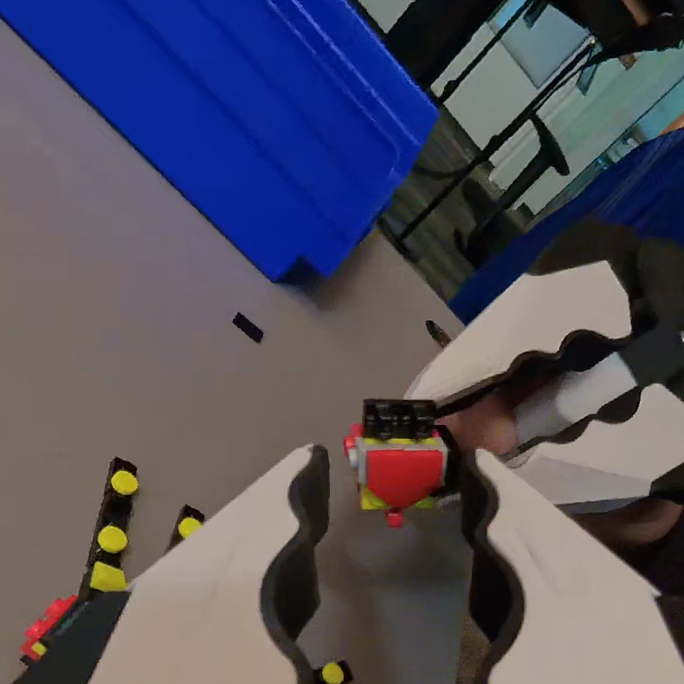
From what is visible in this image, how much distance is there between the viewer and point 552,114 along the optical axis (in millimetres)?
5025

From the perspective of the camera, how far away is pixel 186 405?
28.8 centimetres

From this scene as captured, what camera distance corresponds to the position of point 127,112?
0.41 m

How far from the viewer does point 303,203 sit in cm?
39.6

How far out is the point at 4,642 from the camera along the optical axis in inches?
6.63

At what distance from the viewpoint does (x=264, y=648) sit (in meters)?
0.08

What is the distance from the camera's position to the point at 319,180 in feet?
1.27

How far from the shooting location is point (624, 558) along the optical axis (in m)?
0.28

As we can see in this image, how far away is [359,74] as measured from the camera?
1.850 ft
